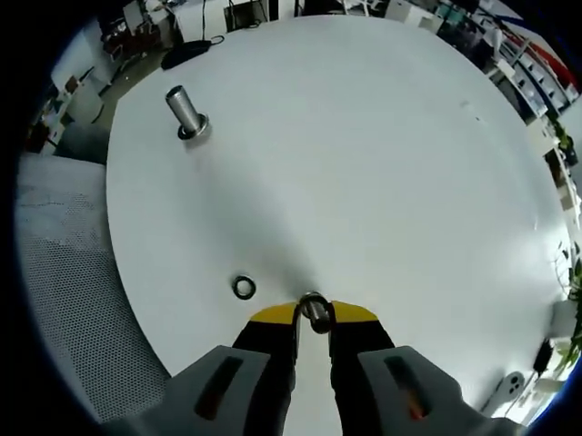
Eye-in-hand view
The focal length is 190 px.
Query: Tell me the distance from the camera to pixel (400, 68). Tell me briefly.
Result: The z-distance from the camera to pixel (400, 68) is 23.0 cm.
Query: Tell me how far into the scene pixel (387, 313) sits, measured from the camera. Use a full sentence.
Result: In this image, the depth of pixel (387, 313) is roughly 13.4 cm.
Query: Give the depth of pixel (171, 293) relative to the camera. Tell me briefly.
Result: The photo places pixel (171, 293) at a depth of 13.0 cm.
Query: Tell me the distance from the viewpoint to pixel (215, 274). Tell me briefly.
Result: Pixel (215, 274) sits 13.7 cm from the camera.
